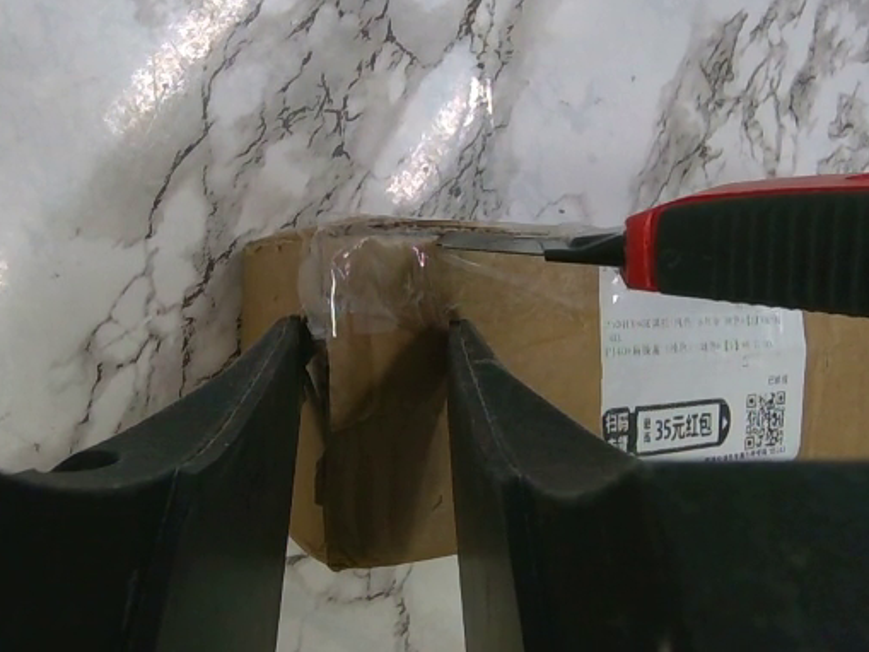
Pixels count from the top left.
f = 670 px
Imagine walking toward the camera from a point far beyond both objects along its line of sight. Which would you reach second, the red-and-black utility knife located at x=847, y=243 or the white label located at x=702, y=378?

the red-and-black utility knife

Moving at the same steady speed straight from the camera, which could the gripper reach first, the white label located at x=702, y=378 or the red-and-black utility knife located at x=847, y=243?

the red-and-black utility knife

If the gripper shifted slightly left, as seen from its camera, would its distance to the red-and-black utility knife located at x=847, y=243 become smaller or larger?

larger

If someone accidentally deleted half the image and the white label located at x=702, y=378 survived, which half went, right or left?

left

